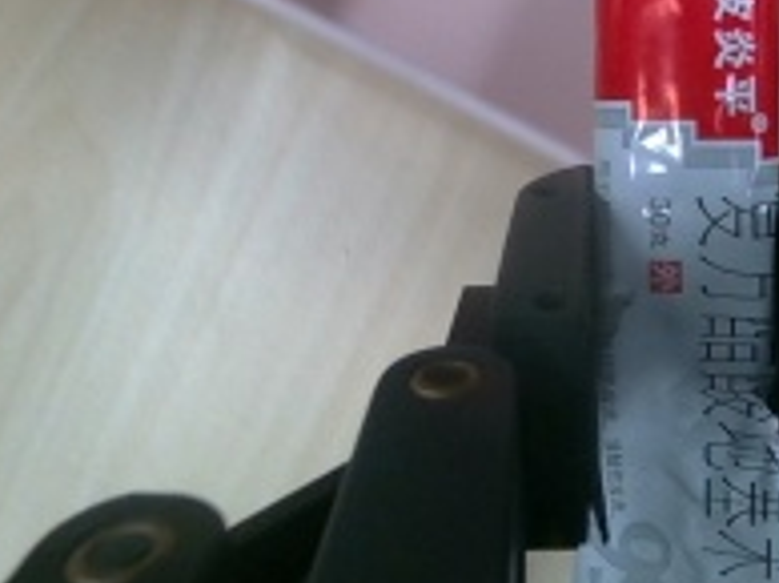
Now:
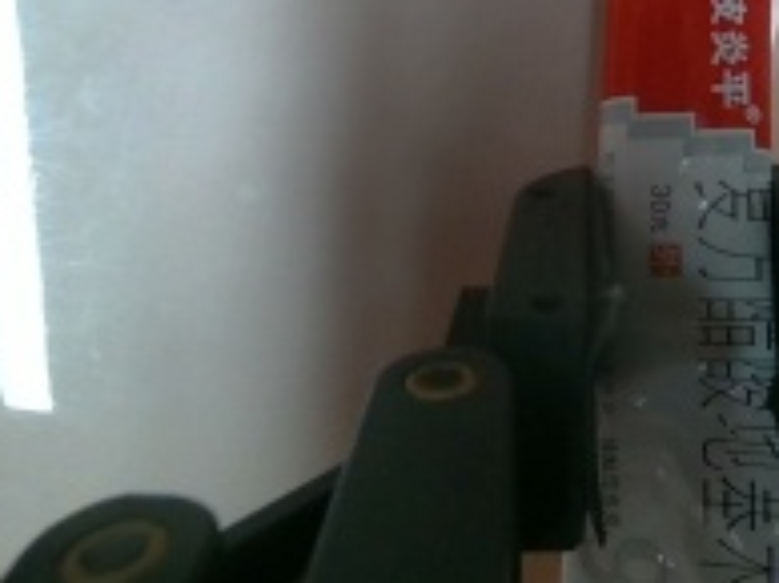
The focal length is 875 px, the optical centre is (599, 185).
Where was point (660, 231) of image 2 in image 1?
moved
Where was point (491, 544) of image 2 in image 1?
on the gripper
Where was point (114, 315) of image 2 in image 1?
out of view
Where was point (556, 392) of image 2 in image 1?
on the gripper
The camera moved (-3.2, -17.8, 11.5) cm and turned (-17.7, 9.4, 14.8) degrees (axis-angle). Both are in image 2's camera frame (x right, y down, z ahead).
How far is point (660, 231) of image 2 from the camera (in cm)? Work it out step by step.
Same point in image 1: it moved, so can't triangulate
Depth by eye ≈ 9.7 cm
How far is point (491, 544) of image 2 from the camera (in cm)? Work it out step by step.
Same point in image 1: it moves with the camera, so can't triangulate
Depth by eye ≈ 5.5 cm
